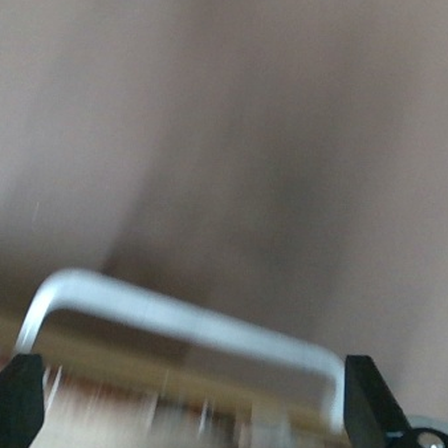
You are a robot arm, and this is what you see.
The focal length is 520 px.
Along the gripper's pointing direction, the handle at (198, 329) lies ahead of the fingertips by 23.1 centimeters.
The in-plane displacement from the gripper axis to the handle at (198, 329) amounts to 1.3 centimeters to the left and 8.0 centimeters down.
